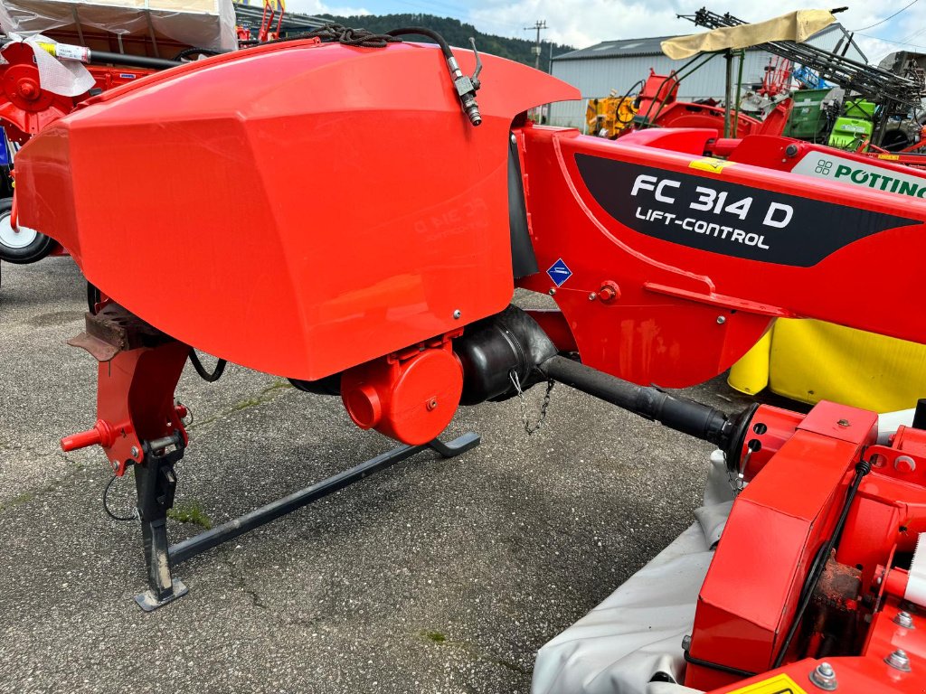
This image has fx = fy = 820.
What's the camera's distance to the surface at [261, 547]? 247.9 cm or so.
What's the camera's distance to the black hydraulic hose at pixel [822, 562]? 147.9 cm or so.
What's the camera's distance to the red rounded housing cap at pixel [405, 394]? 174.4 cm or so.
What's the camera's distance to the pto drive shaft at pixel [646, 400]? 183.6 cm or so.
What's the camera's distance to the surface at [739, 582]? 137.9 cm or so.
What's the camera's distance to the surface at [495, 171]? 176.4 cm or so.
